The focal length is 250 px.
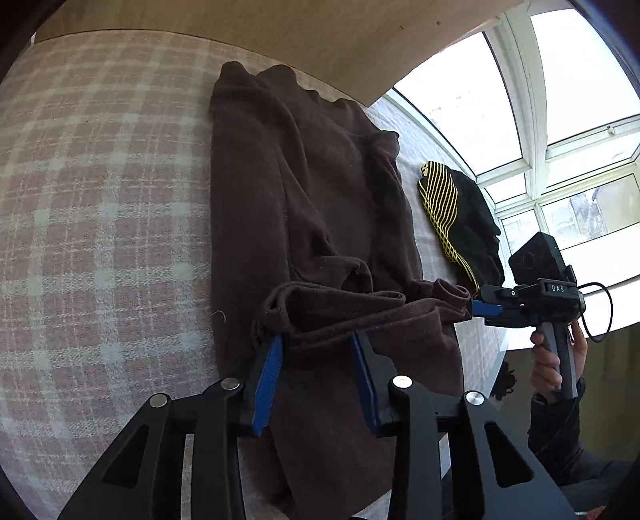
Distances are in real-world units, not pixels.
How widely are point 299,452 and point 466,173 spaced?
118.2 cm

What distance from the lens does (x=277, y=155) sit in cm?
17.5

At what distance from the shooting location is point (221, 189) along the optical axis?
15.4 cm

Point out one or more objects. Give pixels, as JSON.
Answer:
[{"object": "pink plaid blanket", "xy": [100, 208]}, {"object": "wooden panel", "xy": [279, 36]}]

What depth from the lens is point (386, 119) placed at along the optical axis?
1.347 ft

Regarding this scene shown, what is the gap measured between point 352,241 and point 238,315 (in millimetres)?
129

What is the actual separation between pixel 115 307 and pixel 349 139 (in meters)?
0.284

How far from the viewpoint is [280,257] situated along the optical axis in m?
0.147

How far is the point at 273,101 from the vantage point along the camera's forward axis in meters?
0.179

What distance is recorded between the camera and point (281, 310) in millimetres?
121

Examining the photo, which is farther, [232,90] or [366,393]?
[232,90]

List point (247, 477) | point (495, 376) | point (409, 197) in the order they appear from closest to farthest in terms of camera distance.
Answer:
point (247, 477)
point (409, 197)
point (495, 376)

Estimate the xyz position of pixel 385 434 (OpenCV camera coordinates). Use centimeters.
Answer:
(2.2, 5.3, 6.4)

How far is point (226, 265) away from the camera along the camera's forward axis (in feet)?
0.476

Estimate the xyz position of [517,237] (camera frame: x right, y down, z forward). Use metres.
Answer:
(1.713, -0.286, 1.578)

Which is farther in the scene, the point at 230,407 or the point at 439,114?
the point at 439,114

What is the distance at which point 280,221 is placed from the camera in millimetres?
154

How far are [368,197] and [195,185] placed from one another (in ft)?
0.583
